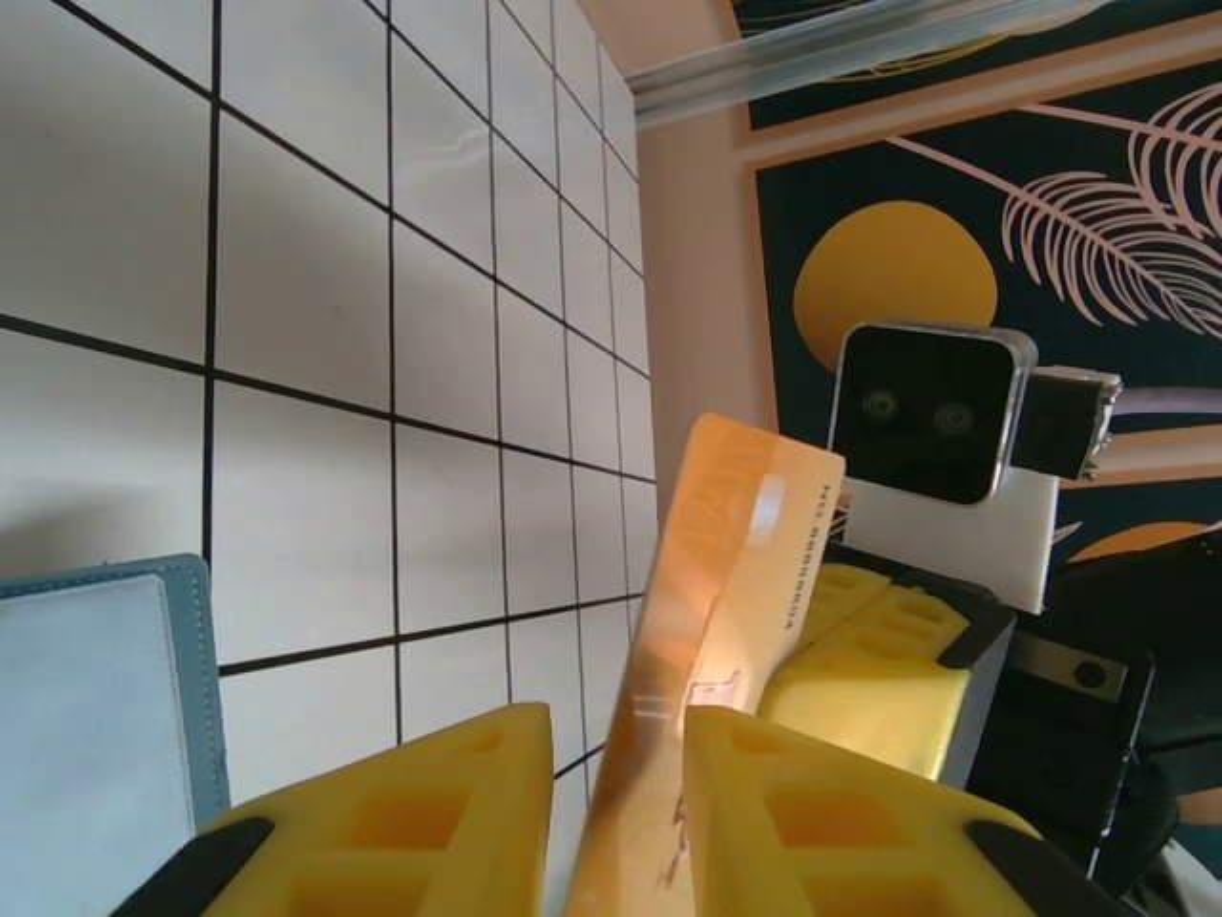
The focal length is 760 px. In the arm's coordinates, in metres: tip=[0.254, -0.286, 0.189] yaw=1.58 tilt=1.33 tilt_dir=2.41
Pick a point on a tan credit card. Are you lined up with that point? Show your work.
Tan credit card: pixel (745, 535)
Where the gripper would land if lowered straight down: (618, 738)
Error right in the image ≈ 0.007 m
Error up in the image ≈ 0.026 m
Image right, in the arm's axes = (cos(yaw), sin(yaw)) = (cos(1.58), sin(1.58)) = (-0.009, 1.000)
Image up, in the arm's axes = (-sin(yaw), cos(yaw)) = (-1.000, -0.009)
Move = error right * image right + error up * image up = 0.007 * (-0.009, 1.000) + 0.026 * (-1.000, -0.009) = (-0.026, 0.007) m
Goal = tip + move = (0.254, -0.286) + (-0.026, 0.007) = (0.228, -0.279) m
Distance to move = sqrt((-0.026)^2 + 0.007^2) = 0.027 m
Lined up (within 0.02 m)? 0.027 >= 0.02, so no
